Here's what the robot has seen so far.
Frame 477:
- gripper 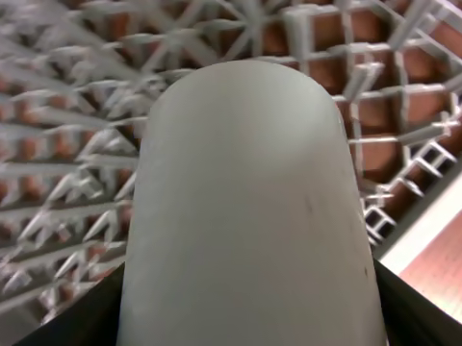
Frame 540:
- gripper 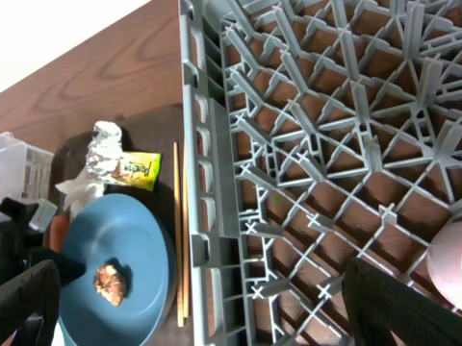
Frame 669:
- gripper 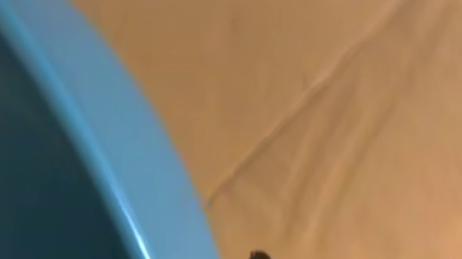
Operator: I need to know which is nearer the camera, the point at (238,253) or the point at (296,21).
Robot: The point at (296,21).
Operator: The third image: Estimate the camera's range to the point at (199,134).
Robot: 447 millimeters.
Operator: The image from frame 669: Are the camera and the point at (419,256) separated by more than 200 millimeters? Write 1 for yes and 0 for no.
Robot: 1
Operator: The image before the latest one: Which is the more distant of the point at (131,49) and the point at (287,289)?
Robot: The point at (131,49).
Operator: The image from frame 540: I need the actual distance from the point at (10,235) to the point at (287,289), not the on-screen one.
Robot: 324 millimeters.
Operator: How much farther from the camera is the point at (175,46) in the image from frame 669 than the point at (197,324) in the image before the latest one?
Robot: 150 millimeters.
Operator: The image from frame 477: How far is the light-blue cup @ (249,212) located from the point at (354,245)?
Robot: 28 millimeters.
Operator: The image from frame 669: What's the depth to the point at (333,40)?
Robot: 386 millimeters.
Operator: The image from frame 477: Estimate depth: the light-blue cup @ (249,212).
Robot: 67 millimeters.
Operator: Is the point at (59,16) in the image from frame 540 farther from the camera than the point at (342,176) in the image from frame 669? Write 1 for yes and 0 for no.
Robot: 1
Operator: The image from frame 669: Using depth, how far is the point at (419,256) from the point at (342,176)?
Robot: 101 millimeters.
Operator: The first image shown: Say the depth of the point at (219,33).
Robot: 267 millimeters.
